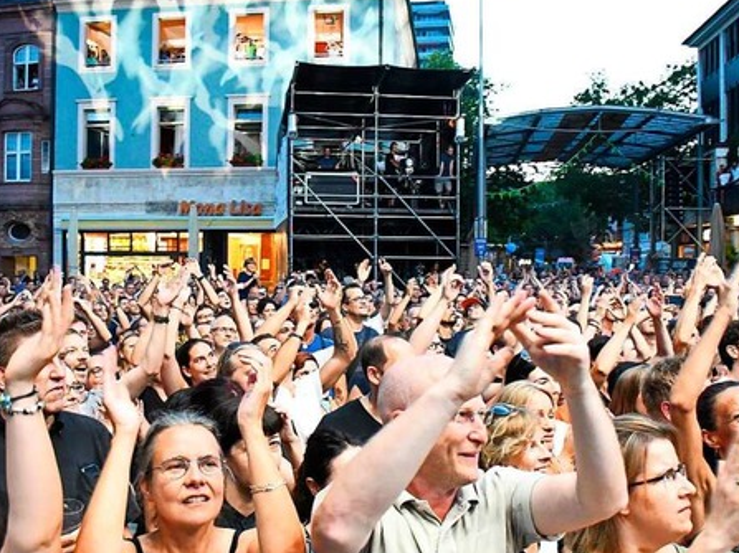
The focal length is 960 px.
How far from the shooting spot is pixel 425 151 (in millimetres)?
20287

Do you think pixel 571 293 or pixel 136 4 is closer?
pixel 571 293

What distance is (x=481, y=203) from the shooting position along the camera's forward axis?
20097 mm

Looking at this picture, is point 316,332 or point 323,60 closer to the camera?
point 316,332

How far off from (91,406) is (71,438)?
1.28 m

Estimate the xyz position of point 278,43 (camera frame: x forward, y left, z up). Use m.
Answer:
(30.85, 2.92, 7.49)

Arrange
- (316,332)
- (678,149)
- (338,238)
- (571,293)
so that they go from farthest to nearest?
(678,149) → (338,238) → (571,293) → (316,332)

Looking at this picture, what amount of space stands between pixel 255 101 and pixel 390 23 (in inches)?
196

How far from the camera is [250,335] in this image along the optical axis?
788 cm

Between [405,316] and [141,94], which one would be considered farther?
[141,94]

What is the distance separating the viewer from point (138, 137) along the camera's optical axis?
31.6m

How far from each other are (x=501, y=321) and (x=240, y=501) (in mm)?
1752

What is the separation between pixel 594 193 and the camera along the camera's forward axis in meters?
45.4

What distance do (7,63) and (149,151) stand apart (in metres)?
5.78

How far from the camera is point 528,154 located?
1071 inches

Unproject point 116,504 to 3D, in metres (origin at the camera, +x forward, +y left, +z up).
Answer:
(2.62, 0.69, -0.63)

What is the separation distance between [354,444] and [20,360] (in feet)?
4.74

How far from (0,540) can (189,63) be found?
30062 mm

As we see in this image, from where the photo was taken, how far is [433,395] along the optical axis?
7.43 ft

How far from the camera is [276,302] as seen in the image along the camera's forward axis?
504 inches

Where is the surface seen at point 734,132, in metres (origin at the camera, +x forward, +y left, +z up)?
(42.42, -15.84, 6.24)

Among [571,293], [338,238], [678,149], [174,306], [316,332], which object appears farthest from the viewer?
[678,149]

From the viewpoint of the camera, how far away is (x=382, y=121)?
66.8 feet
